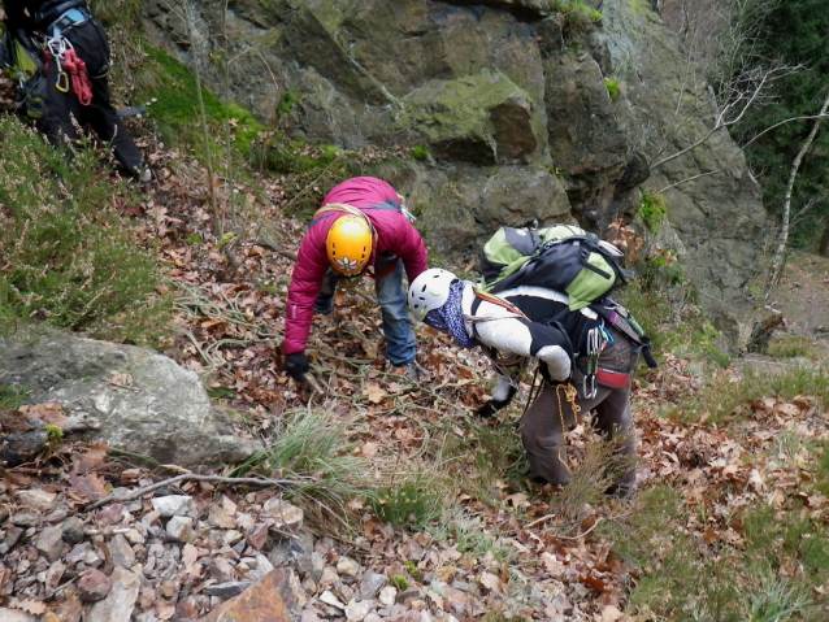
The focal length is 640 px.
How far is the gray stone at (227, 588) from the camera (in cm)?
266.2
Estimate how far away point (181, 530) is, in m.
2.838
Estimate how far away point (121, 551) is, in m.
2.643
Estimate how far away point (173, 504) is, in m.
2.938
